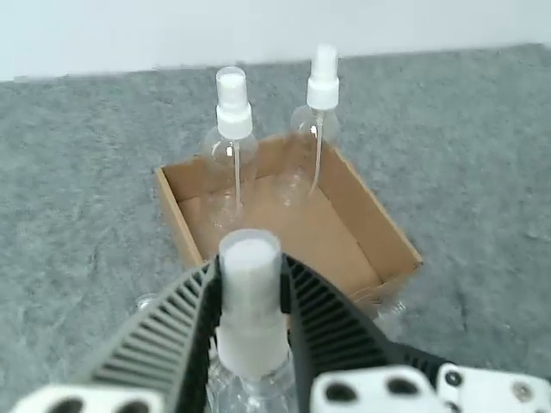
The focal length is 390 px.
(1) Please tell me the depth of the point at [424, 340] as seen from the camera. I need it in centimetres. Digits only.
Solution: 35.8
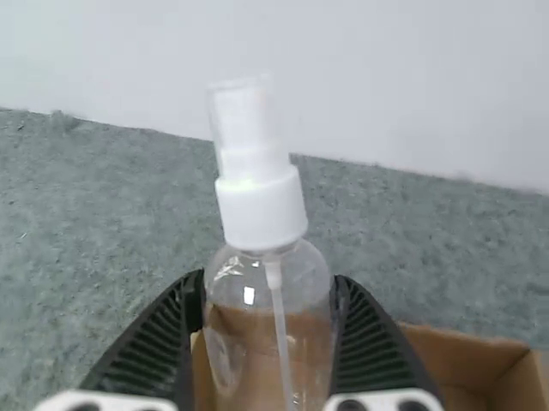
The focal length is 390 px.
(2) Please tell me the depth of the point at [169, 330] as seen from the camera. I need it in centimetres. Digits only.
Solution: 9.8
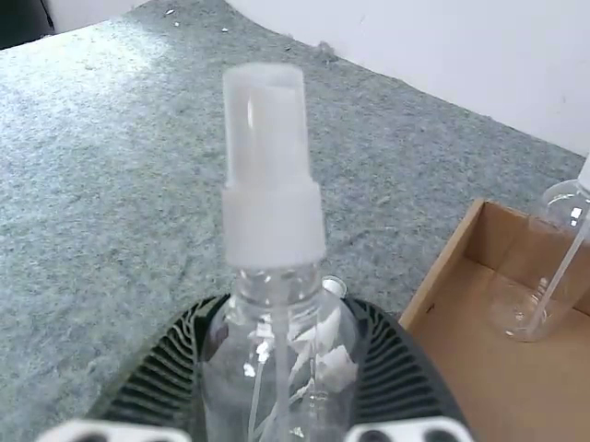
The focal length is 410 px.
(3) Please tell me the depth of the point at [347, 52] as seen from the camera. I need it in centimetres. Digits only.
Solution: 60.1
